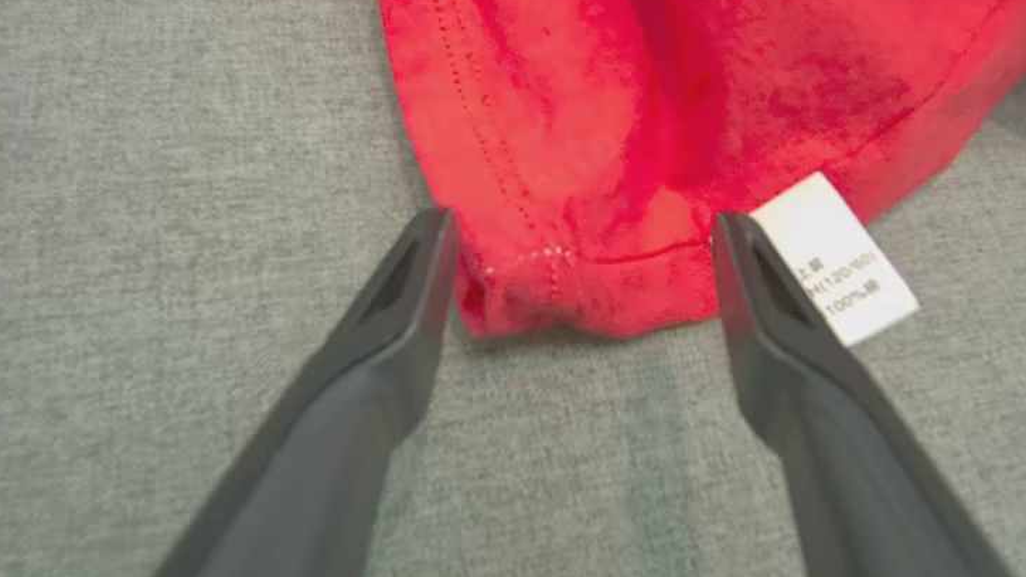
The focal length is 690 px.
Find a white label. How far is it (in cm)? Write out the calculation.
Location: (834, 258)
Opposite edges: (785, 191), (885, 329)
Size in pixels = sqrt((885 - 785)^2 + (329 - 191)^2) = 170 px
Actual size ≈ 3.1 cm
Depth = focal length * actual size / size in pixels = 690 * 3.1 / 170 = 12.6 cm
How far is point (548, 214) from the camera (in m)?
0.127
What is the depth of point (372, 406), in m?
0.077
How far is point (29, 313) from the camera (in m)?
0.107
